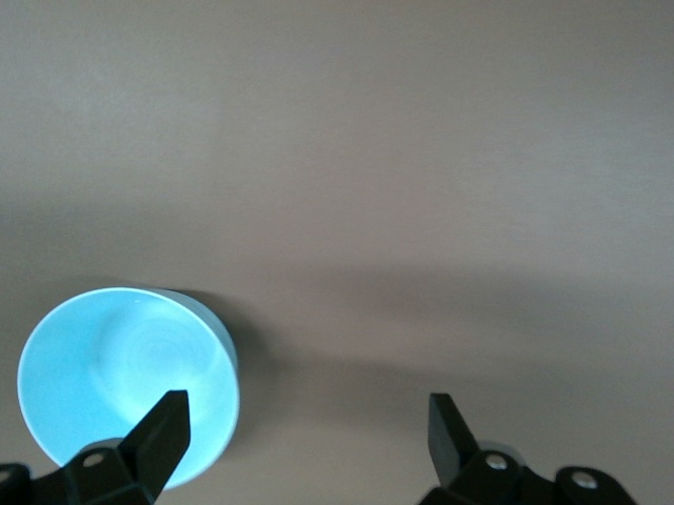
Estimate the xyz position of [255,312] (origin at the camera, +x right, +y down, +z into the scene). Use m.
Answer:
(-0.054, 0.038, 0.261)

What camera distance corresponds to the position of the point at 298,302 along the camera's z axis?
26.0cm

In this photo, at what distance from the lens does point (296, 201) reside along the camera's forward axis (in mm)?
251

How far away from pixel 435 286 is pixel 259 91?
16.1 centimetres

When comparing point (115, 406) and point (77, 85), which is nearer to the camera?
point (77, 85)

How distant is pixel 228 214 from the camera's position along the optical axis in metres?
0.252

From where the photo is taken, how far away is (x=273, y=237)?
0.834 ft

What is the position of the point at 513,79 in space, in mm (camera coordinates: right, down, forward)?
(104, -105, 242)

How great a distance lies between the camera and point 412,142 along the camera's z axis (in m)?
0.247

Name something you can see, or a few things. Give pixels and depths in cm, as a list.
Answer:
- blue bowl (121, 384): 26.2 cm

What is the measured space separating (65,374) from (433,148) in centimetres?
25.9

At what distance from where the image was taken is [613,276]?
260 mm

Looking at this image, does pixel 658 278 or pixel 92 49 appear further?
pixel 658 278

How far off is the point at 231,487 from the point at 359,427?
0.099 metres

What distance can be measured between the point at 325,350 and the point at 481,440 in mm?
122

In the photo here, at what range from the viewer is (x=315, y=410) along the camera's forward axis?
0.271 m

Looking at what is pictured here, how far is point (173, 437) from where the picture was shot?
135 mm
